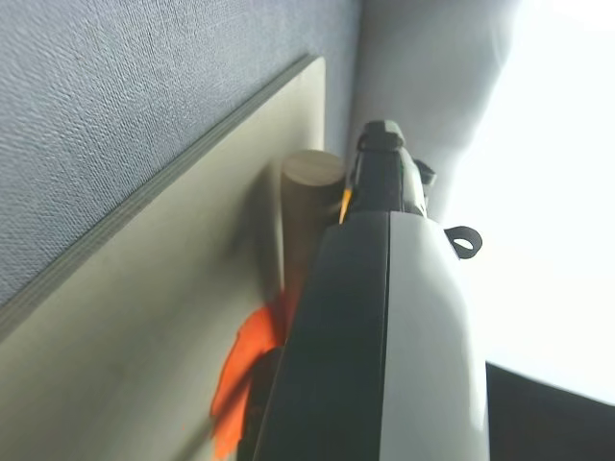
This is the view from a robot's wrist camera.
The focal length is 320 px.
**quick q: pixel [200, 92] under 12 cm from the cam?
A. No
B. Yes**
B.

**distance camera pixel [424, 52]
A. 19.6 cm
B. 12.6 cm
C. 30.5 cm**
A.

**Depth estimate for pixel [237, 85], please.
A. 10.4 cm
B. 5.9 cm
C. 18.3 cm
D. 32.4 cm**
A.

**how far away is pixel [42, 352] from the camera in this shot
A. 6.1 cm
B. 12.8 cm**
A.

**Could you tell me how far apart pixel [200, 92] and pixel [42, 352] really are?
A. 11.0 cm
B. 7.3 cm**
B.

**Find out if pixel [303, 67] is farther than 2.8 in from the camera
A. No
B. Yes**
B.

